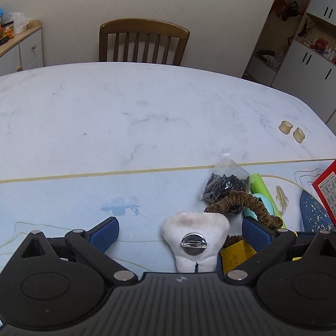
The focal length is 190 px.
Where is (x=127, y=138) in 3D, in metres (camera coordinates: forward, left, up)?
(0.232, 0.049, 0.036)

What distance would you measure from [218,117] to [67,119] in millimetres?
233

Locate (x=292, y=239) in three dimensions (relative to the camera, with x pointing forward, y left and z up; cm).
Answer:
(8.0, -6.4, -3.7)

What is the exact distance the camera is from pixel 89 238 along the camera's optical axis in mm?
99

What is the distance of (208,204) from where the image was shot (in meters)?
0.19

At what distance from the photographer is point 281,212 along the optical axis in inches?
8.02

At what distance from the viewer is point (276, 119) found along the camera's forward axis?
1.166ft

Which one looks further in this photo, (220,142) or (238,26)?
(238,26)

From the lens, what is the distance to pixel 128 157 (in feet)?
0.70

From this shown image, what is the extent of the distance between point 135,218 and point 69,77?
1.020 ft

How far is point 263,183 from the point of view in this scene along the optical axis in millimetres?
209

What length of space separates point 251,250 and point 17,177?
241 millimetres

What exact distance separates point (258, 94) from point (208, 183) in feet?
1.17

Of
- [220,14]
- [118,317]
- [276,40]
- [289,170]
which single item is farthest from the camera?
[276,40]

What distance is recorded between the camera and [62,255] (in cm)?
8.2

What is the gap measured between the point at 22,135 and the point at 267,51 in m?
3.16

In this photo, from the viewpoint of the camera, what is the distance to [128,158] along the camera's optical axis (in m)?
0.21

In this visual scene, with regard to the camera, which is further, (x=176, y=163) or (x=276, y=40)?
(x=276, y=40)

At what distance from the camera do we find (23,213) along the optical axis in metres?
0.14

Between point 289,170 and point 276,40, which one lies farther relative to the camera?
point 276,40

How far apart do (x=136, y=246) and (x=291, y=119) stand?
17.05 inches

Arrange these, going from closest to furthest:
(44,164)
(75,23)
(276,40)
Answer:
(44,164), (75,23), (276,40)

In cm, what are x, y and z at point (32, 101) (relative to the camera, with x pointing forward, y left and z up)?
(25.0, 22.6, 11.0)
